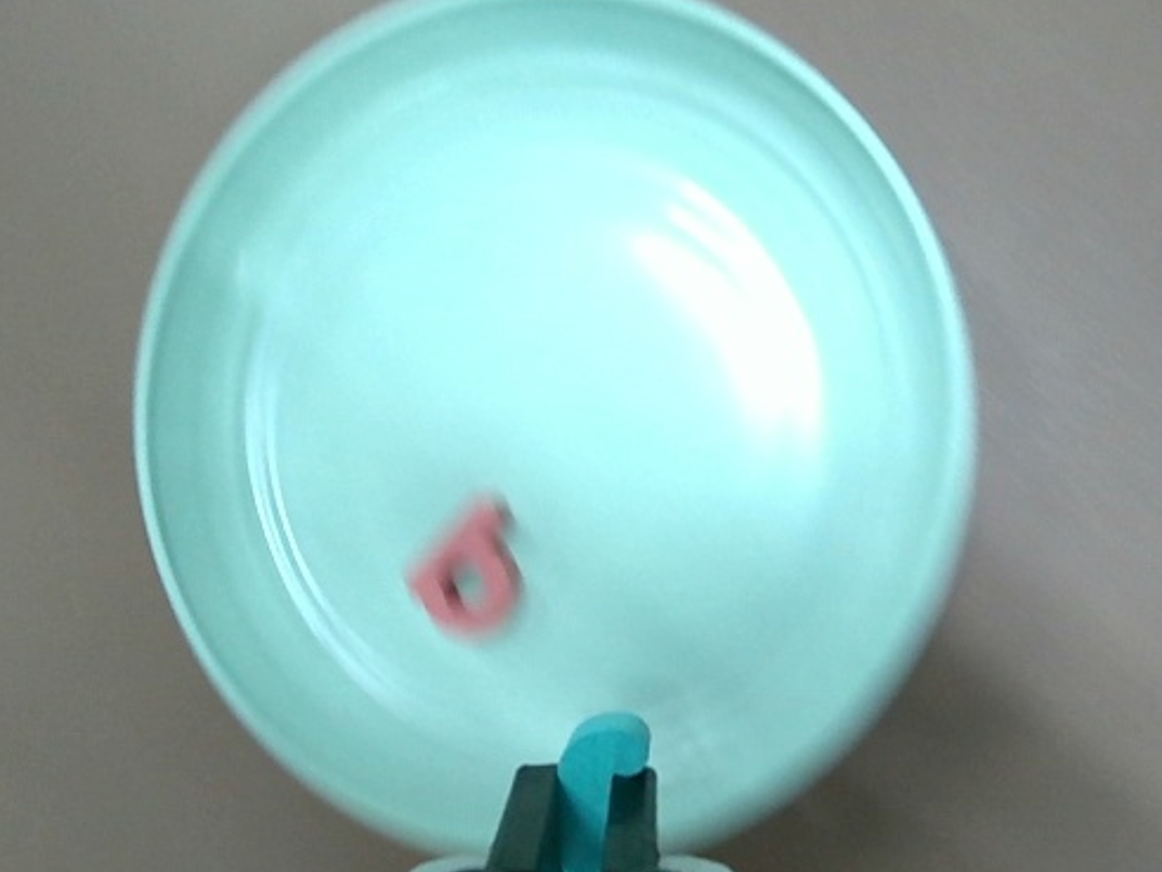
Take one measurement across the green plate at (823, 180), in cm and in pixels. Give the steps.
True size ~ 19.4 cm
Edge pixels: (135, 411), (974, 411)
Size in pixels = 974 - 135 = 839 px
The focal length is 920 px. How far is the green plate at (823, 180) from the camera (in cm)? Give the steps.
Depth = focal length * true size / size in pixels = 920 * 19.4 / 839 = 21.3 cm
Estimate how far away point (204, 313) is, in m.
0.23
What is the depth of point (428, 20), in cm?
20.3
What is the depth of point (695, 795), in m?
0.20
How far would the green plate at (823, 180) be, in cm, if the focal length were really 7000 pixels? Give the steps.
Depth = focal length * true size / size in pixels = 7000 * 19.4 / 839 = 161.9 cm
